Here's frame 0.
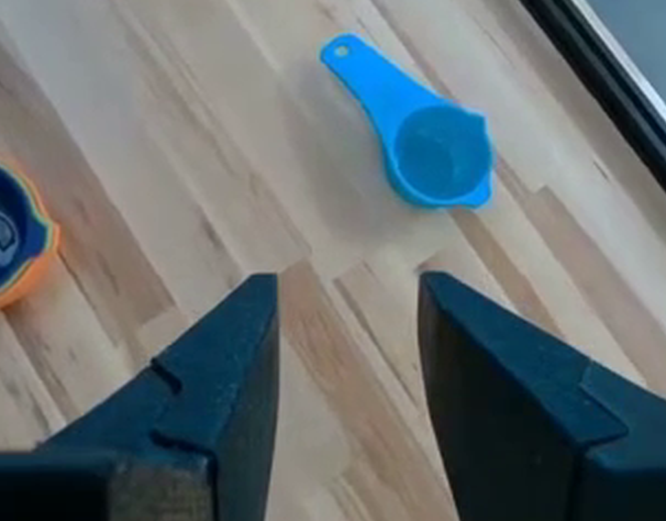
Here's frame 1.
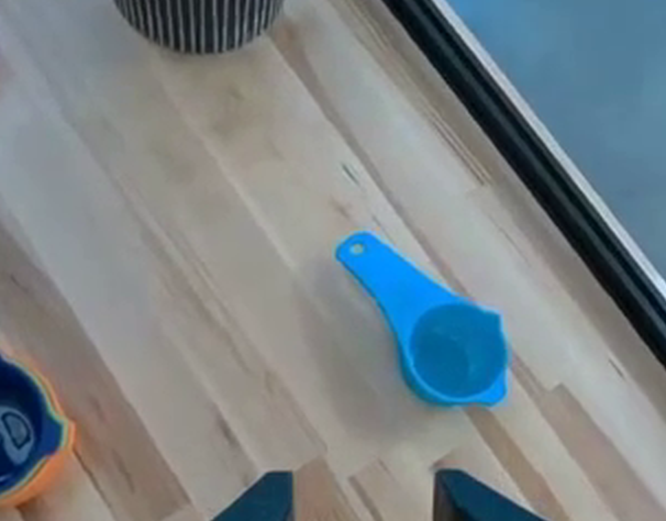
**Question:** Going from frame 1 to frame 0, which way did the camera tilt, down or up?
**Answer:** Down.

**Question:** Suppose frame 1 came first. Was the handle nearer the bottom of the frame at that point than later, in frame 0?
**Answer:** Yes.

